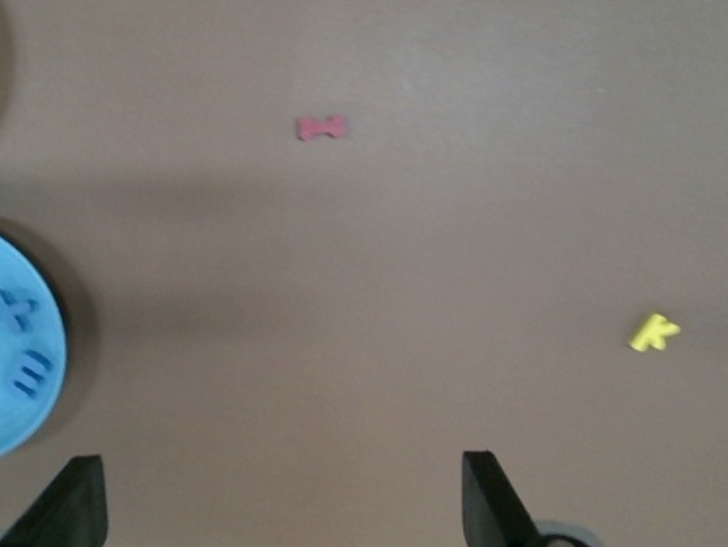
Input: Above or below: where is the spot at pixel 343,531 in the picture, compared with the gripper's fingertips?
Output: below
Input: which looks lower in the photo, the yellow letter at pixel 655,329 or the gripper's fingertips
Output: the gripper's fingertips
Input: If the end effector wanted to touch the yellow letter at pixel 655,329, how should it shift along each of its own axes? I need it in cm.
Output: right 27.3 cm, down 4.6 cm, forward 30.5 cm
